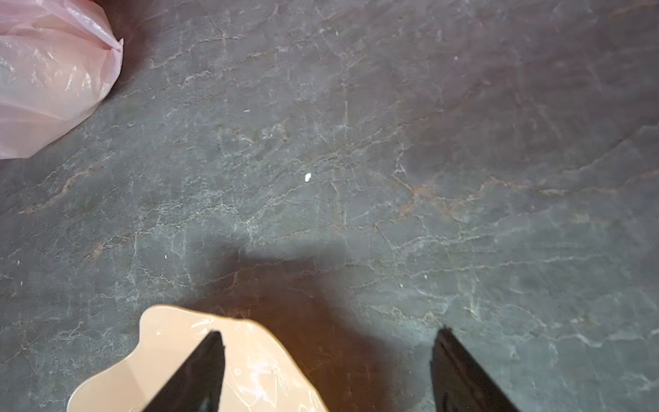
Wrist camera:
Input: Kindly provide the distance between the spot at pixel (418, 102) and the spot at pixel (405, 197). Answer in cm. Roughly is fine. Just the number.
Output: 7
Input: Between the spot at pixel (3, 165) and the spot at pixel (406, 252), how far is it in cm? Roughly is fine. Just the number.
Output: 61
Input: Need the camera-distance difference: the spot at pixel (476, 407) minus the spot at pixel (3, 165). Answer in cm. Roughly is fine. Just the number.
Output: -42
